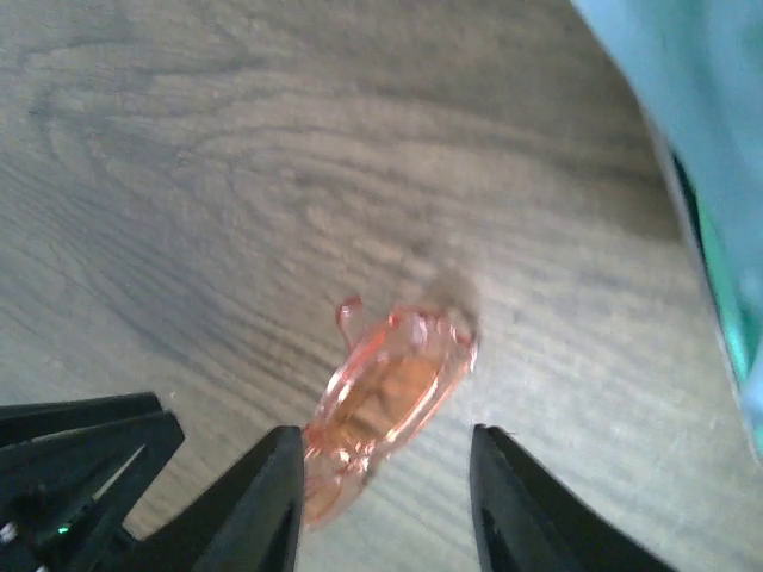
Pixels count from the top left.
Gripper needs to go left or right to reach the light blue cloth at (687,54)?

Right.

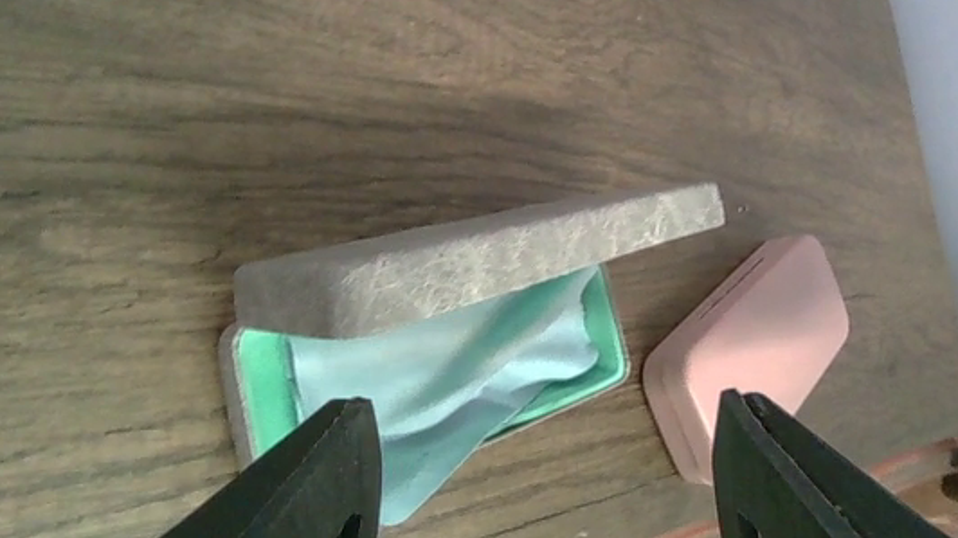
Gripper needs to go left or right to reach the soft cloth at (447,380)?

Left.

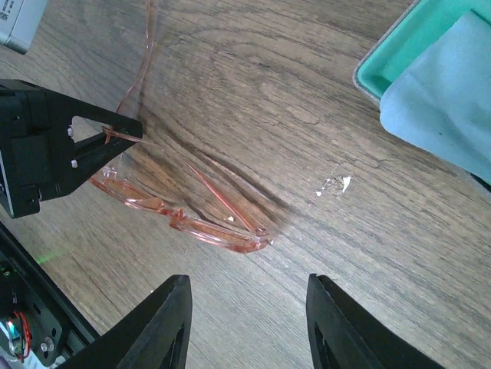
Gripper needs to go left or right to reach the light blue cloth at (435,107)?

Right.

